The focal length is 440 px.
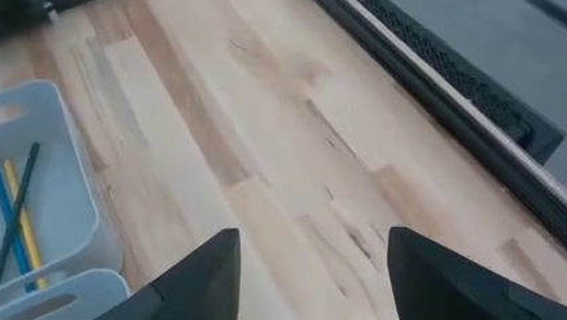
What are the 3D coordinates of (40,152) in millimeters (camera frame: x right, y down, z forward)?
(-254, -8, 452)

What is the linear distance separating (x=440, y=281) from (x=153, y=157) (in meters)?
0.404

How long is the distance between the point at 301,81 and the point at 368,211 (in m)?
0.175

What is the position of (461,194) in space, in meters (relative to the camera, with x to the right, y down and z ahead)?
(0.163, 0.032, 0.409)

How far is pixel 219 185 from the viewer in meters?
0.427

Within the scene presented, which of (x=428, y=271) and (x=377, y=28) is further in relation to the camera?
(x=377, y=28)

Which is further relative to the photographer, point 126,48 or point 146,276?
point 126,48

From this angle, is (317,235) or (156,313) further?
(317,235)

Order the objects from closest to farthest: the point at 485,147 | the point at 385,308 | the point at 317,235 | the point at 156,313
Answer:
the point at 156,313 < the point at 385,308 < the point at 317,235 < the point at 485,147

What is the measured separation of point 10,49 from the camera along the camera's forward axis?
1.820 feet

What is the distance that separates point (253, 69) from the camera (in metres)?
0.514

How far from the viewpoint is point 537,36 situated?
177.4 cm

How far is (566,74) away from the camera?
164.8cm

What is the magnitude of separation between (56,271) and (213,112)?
0.742ft

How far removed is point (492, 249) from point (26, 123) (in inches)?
17.86

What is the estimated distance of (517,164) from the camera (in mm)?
411

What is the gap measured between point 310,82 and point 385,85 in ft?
0.271

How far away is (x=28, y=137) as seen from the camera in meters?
0.445

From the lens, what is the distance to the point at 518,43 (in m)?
1.753

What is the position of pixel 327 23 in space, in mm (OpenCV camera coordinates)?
(54, -169, 553)

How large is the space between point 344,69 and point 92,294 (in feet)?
1.146

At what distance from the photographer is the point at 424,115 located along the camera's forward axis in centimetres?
46.5

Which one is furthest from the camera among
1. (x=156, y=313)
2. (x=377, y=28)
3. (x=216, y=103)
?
(x=377, y=28)
